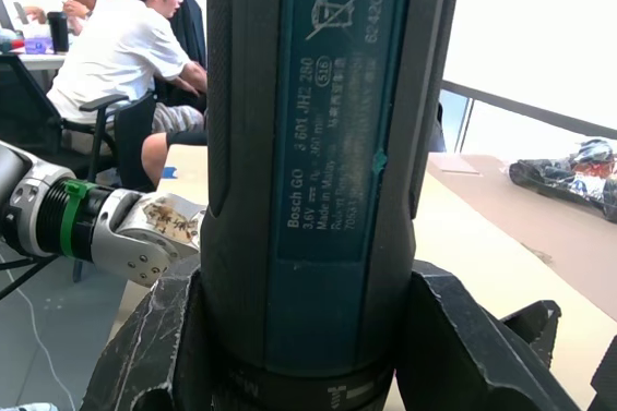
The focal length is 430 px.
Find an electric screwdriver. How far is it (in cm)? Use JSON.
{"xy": [329, 46], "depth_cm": 5.5}
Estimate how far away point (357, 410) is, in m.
0.076
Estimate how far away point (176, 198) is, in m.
0.302
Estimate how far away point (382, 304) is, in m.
0.069
